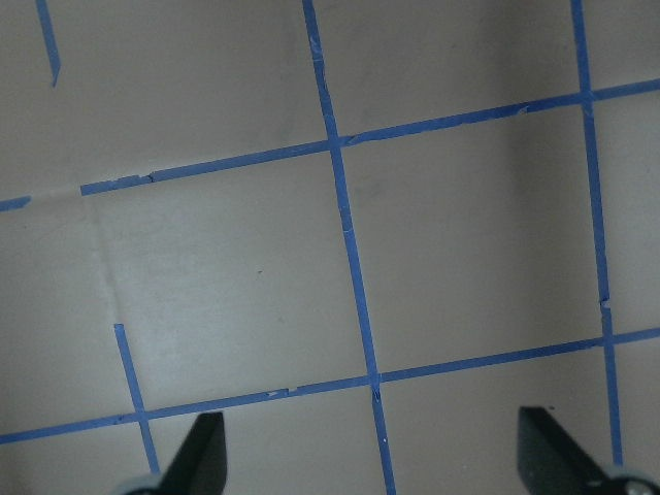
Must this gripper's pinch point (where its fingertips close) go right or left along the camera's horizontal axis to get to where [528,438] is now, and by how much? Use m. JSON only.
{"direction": "right", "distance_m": 0.044}

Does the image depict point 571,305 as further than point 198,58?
Yes

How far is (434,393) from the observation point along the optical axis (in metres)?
0.493

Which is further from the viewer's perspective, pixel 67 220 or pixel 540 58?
pixel 67 220

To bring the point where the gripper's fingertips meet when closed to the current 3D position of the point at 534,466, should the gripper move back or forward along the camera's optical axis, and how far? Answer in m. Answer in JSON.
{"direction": "back", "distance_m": 0.028}

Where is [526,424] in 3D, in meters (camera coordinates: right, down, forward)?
(0.056, 0.051, 0.137)

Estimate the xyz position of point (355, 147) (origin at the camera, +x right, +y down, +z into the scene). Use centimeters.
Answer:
(2.2, -9.5, 45.5)

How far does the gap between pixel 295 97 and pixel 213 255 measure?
0.563ft

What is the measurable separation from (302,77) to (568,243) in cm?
30.0

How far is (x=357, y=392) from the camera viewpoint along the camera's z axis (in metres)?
0.495

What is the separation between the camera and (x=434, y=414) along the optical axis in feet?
1.631

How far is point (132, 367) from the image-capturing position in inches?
19.48

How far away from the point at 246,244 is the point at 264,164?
80mm

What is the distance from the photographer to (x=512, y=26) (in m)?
0.434

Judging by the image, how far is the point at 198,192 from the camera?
46.5cm

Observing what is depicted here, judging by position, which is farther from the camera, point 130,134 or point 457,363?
point 457,363

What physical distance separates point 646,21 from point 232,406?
0.542 meters

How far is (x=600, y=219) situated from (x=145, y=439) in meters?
0.514

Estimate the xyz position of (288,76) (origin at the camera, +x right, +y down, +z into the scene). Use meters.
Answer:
(-0.041, -0.159, 0.446)

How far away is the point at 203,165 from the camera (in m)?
0.461

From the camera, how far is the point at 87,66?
448mm

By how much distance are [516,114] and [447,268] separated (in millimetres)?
158

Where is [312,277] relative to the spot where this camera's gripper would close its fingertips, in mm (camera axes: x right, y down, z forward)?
(-31, -28, 316)

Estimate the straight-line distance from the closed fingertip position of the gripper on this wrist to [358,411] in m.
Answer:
0.357

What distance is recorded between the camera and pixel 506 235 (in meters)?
0.466
